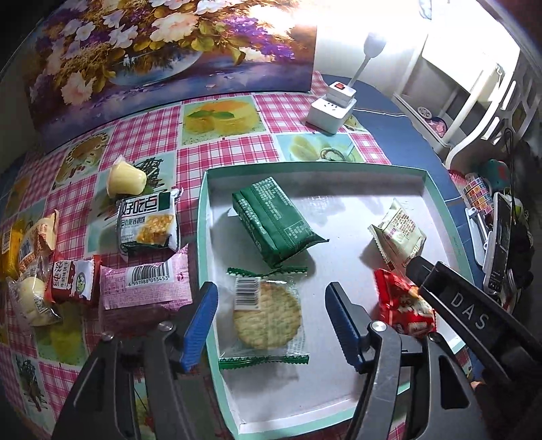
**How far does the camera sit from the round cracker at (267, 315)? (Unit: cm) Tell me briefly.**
The camera sees the round cracker at (267, 315) at a depth of 13.6 centimetres.

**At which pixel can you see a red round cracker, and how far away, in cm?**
No red round cracker in view, so I can't say.

